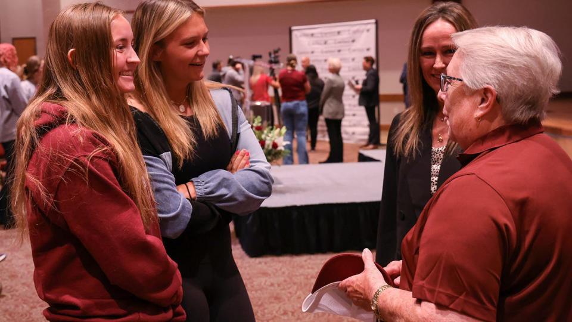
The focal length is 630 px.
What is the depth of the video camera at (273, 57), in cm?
1004.7
